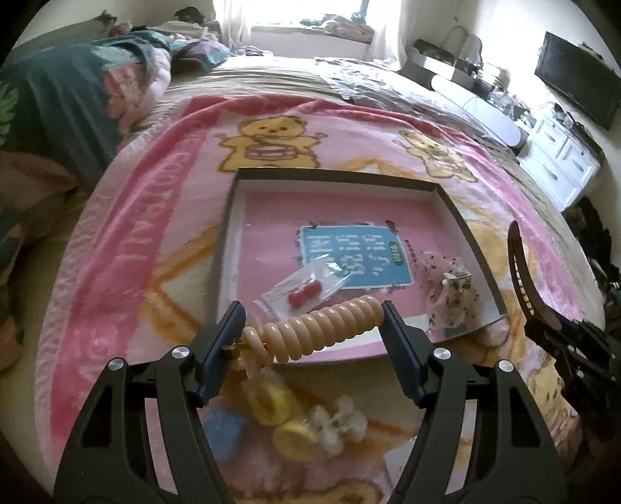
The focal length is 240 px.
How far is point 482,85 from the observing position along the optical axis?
4.500 feet

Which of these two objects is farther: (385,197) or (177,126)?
(177,126)

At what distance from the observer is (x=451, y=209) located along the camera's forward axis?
30.3 cm

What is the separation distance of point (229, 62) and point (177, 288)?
132.4 centimetres

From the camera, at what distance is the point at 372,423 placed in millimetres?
155

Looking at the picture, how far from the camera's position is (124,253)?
225 millimetres

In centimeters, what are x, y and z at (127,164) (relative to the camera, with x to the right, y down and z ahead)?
(-29.8, -13.5, 29.0)

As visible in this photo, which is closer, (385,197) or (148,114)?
(385,197)

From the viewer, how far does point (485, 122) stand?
1259 millimetres

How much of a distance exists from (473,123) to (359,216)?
1005mm

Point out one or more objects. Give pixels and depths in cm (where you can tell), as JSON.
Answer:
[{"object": "peach spiral hair tie", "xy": [322, 330]}, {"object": "shallow box", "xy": [432, 223], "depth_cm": 32.0}, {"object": "white fluffy clip", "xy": [329, 439], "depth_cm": 12.8}, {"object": "pink teddy-bear blanket", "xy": [155, 240], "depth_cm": 24.4}, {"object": "blue card", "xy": [357, 256], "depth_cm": 25.9}, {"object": "dotted sheer bow clip", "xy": [452, 289], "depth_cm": 21.6}]

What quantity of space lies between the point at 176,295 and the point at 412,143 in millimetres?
552

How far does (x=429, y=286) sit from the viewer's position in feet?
0.787

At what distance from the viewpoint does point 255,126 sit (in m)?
0.429

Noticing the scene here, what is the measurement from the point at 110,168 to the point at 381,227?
0.413 metres

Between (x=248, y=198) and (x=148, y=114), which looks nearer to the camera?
(x=248, y=198)

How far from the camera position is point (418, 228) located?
0.308m

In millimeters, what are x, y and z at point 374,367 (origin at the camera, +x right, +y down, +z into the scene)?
(57, 107, 188)
